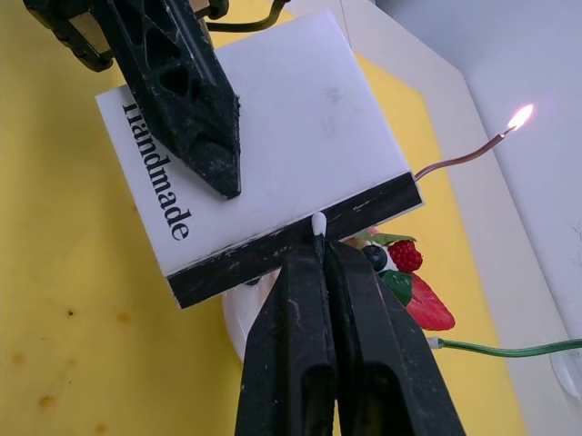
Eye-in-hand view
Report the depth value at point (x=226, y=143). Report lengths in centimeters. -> 10.6
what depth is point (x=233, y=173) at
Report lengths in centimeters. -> 10.6
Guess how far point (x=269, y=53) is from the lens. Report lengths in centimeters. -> 11.5
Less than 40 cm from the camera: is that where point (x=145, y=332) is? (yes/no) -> Yes.
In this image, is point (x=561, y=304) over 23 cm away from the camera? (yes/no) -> Yes.
